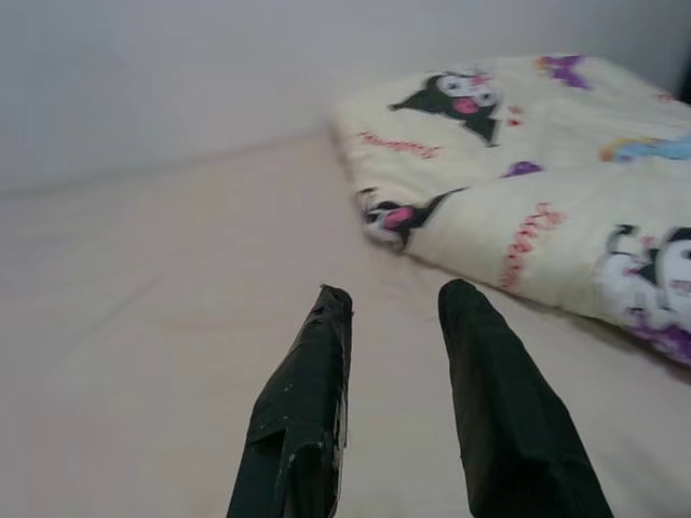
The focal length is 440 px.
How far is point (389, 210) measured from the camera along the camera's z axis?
0.63 m

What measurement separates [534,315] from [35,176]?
38.14 inches

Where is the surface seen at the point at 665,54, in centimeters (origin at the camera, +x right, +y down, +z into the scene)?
(73.1, -47.2, 100.6)

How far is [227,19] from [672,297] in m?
0.81

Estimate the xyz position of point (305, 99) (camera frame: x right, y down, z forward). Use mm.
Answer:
(-88, -328, 905)

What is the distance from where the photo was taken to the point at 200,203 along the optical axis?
0.81 meters

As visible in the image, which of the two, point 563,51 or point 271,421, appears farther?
point 563,51

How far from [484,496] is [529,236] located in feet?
1.60

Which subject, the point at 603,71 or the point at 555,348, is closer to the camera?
the point at 555,348

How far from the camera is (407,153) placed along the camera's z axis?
75.3cm

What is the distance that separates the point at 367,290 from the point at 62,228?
0.61 metres

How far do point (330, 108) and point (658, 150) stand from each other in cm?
59.8

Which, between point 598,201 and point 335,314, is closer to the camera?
point 335,314

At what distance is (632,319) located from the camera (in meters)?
0.45

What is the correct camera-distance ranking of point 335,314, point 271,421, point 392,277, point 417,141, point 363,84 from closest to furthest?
1. point 271,421
2. point 335,314
3. point 392,277
4. point 417,141
5. point 363,84

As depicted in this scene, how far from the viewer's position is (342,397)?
74 millimetres

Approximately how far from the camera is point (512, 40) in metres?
0.92

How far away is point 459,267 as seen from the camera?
582 millimetres

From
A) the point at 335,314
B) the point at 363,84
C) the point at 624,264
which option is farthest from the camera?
the point at 363,84

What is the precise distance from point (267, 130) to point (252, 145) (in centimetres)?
4.6

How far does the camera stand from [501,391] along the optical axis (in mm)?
68

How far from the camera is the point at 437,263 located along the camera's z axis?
1.983 feet

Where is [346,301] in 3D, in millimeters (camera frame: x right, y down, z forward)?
(0, 10, 100)
